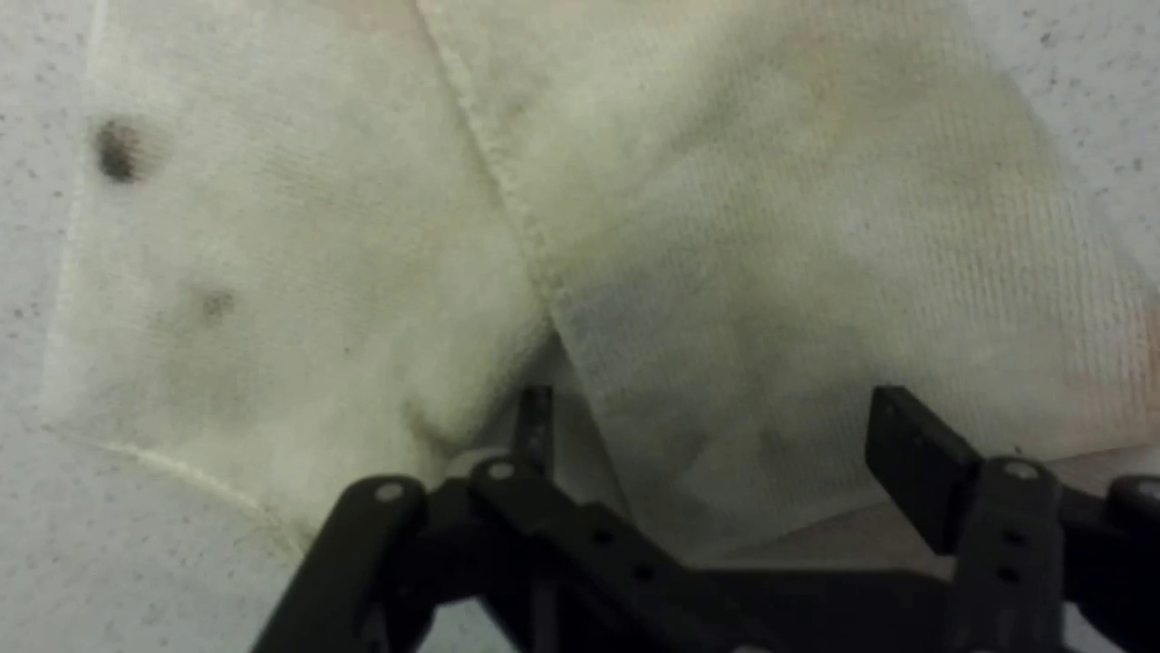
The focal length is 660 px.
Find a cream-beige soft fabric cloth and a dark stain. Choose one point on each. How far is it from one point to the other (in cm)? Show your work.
Cream-beige soft fabric cloth: pixel (722, 205), depth ~ 15.3 cm
Dark stain: pixel (119, 139), depth ~ 15.9 cm
Difference in the image plane ~ 14.4 cm
Depth difference = 15.9 - 15.3 = 0.6 cm
Total distance = sqrt(difference in the image plane**2 + depth difference**2) = sqrt(14.4**2 + 0.6**2) = 14.4 cm
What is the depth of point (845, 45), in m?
0.145
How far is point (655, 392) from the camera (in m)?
0.167
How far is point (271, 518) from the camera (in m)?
0.184
